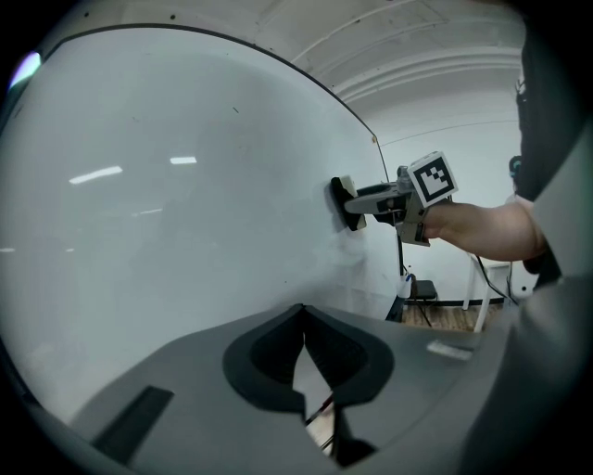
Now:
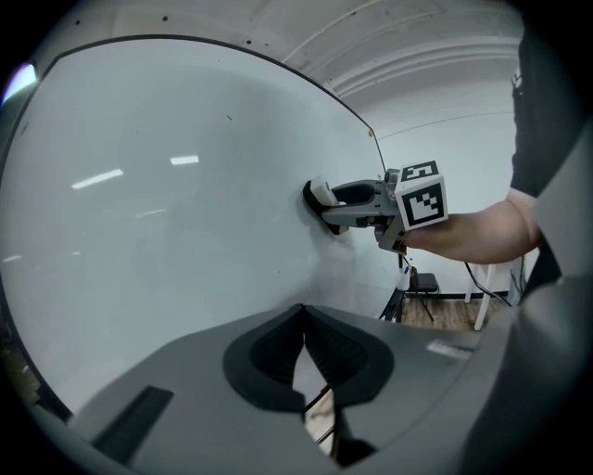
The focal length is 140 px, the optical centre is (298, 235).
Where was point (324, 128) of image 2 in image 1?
[330, 131]
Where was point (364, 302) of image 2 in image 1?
[364, 310]
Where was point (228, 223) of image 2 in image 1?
[227, 222]
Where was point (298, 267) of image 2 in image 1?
[300, 273]
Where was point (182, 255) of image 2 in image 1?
[175, 256]
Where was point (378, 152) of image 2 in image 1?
[381, 158]
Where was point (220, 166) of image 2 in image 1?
[221, 162]
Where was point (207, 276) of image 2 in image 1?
[202, 279]
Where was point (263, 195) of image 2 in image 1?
[266, 195]
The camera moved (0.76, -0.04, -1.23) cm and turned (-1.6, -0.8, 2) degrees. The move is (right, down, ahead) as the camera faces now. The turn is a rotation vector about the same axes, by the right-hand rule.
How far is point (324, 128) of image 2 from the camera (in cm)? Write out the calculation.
In image 1: (330, 131)
Lens distortion: too large to triangulate
Estimated depth ≈ 32.7 cm
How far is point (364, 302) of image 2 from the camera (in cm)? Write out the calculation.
In image 1: (364, 310)
Lens distortion: too large to triangulate
Estimated depth ≈ 39.5 cm
